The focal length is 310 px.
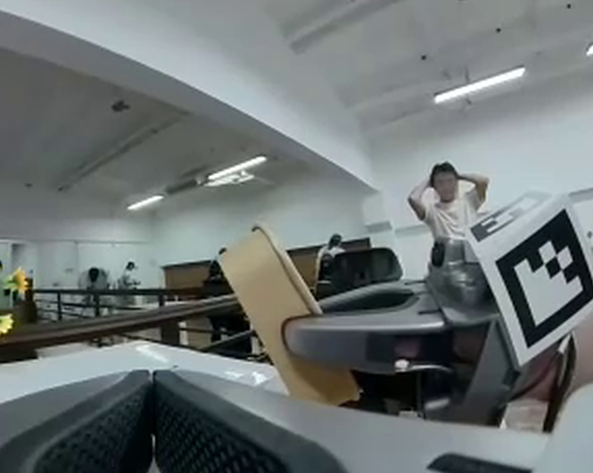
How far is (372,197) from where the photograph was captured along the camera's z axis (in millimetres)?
5680

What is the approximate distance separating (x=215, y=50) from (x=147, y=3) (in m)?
0.576

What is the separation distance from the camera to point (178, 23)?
1.529m

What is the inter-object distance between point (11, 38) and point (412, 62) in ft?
15.527

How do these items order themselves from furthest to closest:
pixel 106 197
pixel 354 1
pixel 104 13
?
pixel 106 197
pixel 354 1
pixel 104 13

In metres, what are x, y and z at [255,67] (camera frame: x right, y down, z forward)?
(-0.241, -1.325, 2.302)

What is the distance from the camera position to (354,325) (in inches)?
7.42

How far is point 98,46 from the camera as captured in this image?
97.6 centimetres

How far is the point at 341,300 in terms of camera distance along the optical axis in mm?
262

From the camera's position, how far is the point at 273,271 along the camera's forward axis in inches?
8.71

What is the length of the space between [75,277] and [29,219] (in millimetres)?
1367

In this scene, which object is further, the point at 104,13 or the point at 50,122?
the point at 50,122

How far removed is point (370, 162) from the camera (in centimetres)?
542.4

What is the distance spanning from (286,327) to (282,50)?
129.57 inches

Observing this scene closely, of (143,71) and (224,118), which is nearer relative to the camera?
(143,71)

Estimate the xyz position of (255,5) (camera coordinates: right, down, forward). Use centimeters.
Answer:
(-21.0, -216.8, 258.4)

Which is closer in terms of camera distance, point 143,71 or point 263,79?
point 143,71

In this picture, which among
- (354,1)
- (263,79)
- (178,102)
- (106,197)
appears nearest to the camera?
(178,102)

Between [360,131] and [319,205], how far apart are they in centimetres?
150.7

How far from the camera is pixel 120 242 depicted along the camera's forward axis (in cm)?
538.6

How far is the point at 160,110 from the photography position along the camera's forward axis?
361.8cm

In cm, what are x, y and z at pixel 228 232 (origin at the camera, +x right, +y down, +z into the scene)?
(-128.9, -7.5, 604.2)

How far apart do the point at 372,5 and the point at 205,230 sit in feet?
15.290
